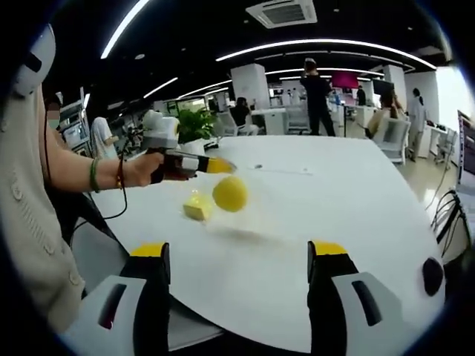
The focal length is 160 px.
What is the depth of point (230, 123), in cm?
303.8
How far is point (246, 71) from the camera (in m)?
4.711
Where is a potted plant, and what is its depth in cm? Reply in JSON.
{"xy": [195, 129], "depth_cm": 85.6}
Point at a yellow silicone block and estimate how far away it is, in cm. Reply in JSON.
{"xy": [198, 207], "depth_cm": 44.0}
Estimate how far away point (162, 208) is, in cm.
53.1
